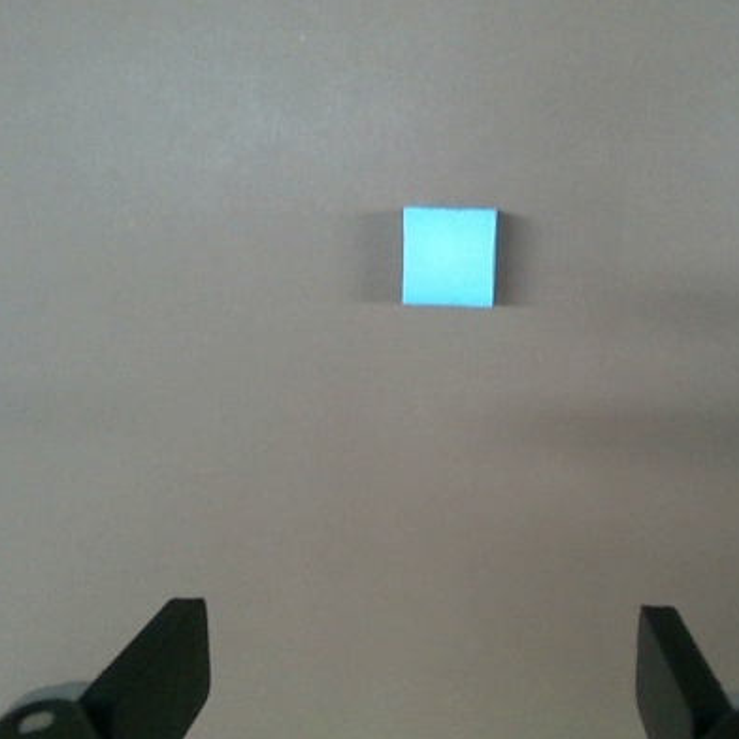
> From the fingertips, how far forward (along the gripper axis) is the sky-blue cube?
~31.1cm
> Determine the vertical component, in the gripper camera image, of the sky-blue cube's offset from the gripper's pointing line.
11.8cm up
